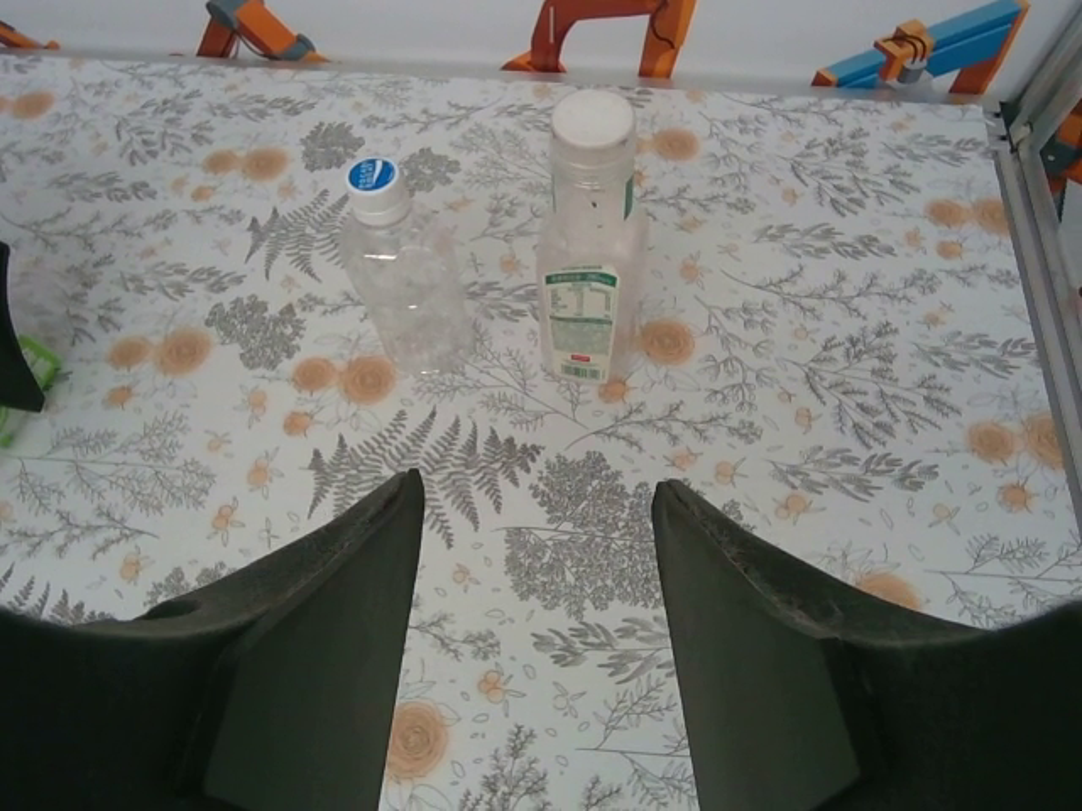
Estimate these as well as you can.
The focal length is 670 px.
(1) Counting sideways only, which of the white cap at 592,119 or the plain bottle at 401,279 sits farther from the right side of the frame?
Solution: the plain bottle
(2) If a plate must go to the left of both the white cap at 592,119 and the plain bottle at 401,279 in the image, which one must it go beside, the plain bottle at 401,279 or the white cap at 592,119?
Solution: the plain bottle
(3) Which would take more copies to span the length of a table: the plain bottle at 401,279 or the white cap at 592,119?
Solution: the white cap
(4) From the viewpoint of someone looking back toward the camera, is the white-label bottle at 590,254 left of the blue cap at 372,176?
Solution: yes
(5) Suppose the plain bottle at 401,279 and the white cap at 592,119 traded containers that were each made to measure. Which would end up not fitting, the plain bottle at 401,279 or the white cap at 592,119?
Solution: the plain bottle
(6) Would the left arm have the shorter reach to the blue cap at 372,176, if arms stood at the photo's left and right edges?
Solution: yes
